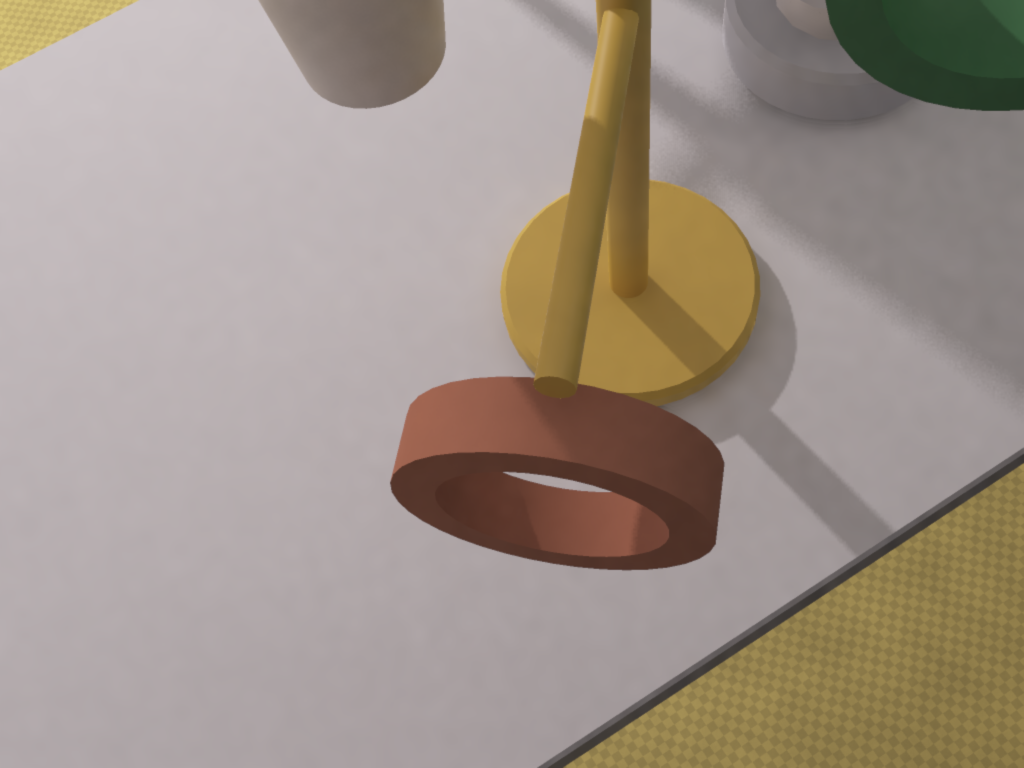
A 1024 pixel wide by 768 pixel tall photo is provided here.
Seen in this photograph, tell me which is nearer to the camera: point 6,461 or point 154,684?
point 154,684

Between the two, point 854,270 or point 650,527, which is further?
point 854,270

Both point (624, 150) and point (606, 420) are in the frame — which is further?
point (624, 150)

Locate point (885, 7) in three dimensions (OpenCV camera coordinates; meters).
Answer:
(0.101, -0.101, 0.300)

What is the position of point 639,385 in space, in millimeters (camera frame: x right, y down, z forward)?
(59, 1, 516)

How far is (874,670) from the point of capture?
44.28 inches

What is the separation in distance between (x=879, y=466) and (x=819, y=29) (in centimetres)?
22.4

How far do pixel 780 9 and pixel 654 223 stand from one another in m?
0.135

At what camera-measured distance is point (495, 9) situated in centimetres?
64.5

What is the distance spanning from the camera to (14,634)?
509 millimetres

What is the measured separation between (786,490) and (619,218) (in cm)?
14.4

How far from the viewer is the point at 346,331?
0.561 meters

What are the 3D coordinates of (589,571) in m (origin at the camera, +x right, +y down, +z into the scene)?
(0.034, 0.083, 0.494)

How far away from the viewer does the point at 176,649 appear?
0.498m

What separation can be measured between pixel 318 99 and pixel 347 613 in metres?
0.296

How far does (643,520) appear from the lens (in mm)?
380

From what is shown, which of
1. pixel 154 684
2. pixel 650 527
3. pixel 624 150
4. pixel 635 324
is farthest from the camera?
pixel 635 324

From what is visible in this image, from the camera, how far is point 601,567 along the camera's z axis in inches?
15.66

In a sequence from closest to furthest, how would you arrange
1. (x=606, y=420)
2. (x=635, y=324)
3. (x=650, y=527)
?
(x=606, y=420) < (x=650, y=527) < (x=635, y=324)

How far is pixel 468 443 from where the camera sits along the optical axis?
31.9 centimetres

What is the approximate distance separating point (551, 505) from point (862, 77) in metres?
0.298

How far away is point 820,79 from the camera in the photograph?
558 mm

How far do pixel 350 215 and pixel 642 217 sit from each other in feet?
0.597
